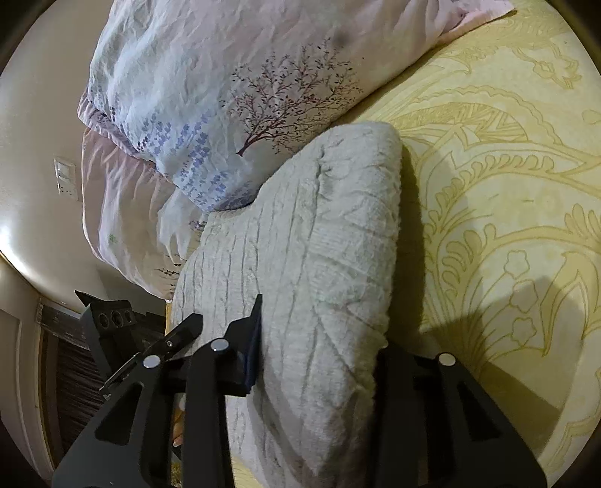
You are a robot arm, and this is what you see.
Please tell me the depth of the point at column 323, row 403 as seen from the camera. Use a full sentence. In this image, the depth of the point at column 323, row 403 is roughly 6.1 cm.
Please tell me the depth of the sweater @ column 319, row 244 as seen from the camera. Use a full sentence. In this image, the depth of the sweater @ column 319, row 244 is roughly 9.6 cm.
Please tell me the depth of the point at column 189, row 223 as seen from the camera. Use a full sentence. In this image, the depth of the point at column 189, row 223 is roughly 34.9 cm.
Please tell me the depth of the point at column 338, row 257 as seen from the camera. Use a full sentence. In this image, the depth of the point at column 338, row 257 is roughly 8.8 cm.
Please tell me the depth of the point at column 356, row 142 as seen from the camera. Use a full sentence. In this image, the depth of the point at column 356, row 142 is roughly 11.2 cm.
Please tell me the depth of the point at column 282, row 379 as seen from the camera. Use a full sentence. In this image, the depth of the point at column 282, row 379 is roughly 7.5 cm.
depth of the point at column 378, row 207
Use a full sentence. The camera sees the point at column 378, row 207 at a depth of 8.8 cm.
